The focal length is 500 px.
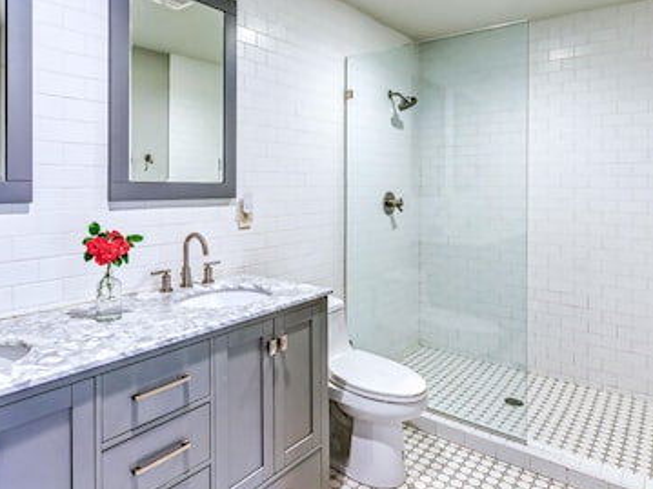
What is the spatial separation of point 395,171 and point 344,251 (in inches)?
27.0

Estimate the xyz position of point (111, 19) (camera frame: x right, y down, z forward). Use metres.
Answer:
(-0.79, -0.83, 1.71)

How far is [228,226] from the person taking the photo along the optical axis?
2.27m

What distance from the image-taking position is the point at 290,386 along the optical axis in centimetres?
181

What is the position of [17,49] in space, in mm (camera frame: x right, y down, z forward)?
(-971, -612, 1455)

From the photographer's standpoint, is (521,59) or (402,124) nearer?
(521,59)

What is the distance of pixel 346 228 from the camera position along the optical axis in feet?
10.0

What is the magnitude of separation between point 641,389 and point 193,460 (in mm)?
2876

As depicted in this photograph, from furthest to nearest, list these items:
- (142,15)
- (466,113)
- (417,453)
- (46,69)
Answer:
(466,113), (417,453), (142,15), (46,69)

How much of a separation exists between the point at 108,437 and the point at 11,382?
0.30m

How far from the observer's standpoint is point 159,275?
1.97m

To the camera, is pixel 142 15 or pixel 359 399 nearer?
pixel 142 15

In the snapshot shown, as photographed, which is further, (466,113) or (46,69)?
(466,113)

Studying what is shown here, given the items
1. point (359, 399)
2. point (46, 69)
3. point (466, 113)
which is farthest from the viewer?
point (466, 113)

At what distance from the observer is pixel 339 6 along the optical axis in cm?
285

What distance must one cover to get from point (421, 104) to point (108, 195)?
88.7 inches

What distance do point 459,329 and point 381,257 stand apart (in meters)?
0.68

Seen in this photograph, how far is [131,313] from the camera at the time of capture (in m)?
1.61

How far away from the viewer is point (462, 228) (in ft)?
10.6

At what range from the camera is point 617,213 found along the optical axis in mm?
3162

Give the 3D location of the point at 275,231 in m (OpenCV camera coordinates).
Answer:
(-0.27, -0.07, 2.53)

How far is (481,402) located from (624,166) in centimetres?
168

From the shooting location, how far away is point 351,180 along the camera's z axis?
3.05 metres
